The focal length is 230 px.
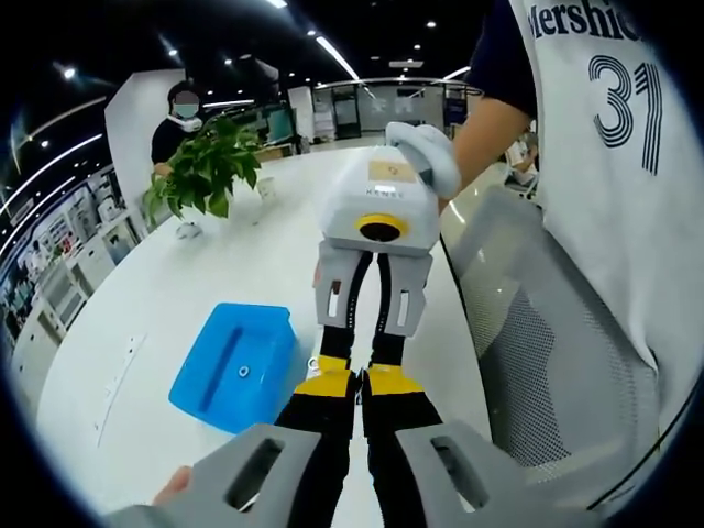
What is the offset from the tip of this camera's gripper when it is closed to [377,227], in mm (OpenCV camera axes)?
(8, -79, 10)

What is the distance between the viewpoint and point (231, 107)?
407.5cm

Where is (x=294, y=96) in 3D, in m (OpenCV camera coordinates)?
(-1.803, -4.874, 5.248)

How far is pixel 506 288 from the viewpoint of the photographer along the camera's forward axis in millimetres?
304

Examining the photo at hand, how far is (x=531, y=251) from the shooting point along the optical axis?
250 millimetres

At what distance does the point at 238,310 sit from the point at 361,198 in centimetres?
26.3

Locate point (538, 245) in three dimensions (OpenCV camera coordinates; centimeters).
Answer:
(23.9, -2.5, 23.7)

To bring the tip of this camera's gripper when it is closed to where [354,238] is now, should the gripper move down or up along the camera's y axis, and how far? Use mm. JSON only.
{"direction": "up", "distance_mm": 76}

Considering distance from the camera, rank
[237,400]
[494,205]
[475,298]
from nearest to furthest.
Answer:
1. [237,400]
2. [494,205]
3. [475,298]

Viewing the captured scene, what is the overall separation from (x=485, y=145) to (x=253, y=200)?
0.823 metres

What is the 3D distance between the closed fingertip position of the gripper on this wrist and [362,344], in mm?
176

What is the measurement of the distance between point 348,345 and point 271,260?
0.358 metres

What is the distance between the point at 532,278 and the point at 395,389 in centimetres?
27.1

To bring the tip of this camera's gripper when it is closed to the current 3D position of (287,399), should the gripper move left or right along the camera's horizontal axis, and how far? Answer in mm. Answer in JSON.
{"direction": "left", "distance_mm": 84}

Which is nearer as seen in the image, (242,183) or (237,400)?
(237,400)

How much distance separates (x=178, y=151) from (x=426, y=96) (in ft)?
21.854

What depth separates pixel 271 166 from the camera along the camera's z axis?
1.382 meters

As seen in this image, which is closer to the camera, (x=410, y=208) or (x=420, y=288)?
(x=410, y=208)

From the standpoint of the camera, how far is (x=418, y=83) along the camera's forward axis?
4759mm

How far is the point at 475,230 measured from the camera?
1.173ft

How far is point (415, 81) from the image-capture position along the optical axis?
4.752m

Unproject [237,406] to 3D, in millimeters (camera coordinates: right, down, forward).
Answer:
(-145, 172, 216)

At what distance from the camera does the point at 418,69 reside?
14.298 ft

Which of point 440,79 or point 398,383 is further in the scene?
point 440,79

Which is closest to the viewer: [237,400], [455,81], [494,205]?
[237,400]

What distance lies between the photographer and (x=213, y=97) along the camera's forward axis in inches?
136.62

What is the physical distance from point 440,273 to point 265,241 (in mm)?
404
